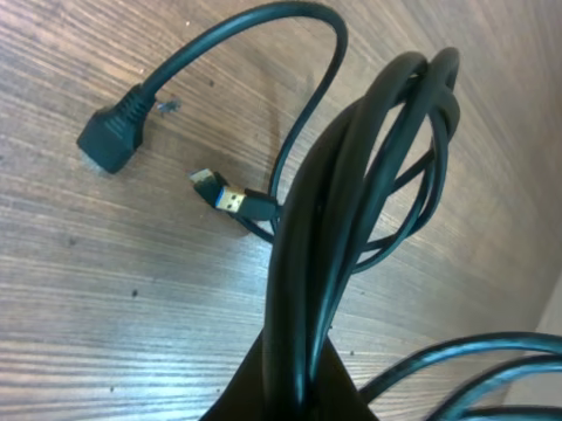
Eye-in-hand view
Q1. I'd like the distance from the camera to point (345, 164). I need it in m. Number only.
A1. 0.074

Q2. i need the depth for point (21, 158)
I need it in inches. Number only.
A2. 6.4

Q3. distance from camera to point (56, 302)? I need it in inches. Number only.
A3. 7.3

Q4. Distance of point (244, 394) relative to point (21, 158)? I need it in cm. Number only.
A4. 15.2

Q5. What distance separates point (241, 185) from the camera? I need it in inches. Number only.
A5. 9.1

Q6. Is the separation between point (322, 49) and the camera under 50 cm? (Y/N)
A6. Y.

